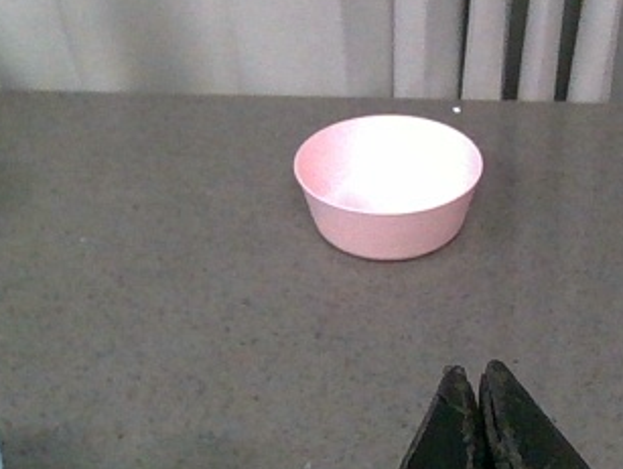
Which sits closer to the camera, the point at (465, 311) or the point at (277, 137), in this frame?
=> the point at (465, 311)
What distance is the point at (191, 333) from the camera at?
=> around 0.464 m
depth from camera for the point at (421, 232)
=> around 0.484 m
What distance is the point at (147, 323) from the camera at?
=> around 0.473 m
